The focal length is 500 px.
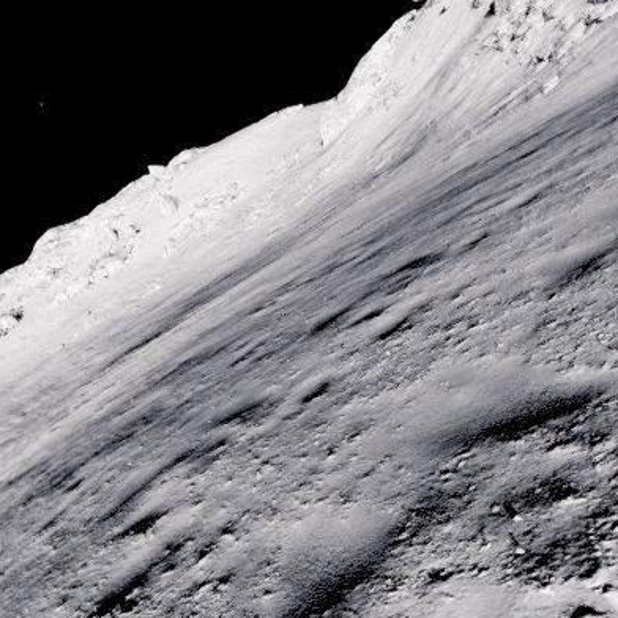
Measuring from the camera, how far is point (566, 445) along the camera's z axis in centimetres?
300

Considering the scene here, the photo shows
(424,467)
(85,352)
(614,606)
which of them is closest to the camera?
(614,606)

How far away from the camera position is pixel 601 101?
14.5m

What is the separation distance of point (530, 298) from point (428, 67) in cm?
4694

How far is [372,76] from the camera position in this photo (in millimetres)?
57505

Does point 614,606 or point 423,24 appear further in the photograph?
point 423,24

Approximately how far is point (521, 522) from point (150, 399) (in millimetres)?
9963

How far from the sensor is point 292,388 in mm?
6429

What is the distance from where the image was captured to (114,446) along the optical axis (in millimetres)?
9204

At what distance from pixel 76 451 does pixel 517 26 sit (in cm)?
3638

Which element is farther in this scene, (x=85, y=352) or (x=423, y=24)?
(x=423, y=24)

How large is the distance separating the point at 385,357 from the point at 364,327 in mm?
1397

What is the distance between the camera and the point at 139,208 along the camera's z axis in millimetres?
73167

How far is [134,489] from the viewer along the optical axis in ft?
20.6

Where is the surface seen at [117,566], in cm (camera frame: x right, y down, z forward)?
(-181, 243, 457)

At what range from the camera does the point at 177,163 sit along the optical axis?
252ft

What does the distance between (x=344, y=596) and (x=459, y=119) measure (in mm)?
33203

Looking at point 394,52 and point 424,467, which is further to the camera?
point 394,52

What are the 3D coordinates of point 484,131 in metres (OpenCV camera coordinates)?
(8.16, -8.25, 24.40)

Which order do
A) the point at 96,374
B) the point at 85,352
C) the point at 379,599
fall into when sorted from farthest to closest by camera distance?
the point at 85,352
the point at 96,374
the point at 379,599

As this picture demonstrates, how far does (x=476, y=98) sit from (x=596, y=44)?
966cm

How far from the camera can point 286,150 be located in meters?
63.4

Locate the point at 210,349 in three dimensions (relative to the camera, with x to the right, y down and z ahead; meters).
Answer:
(-2.52, 1.03, 12.64)
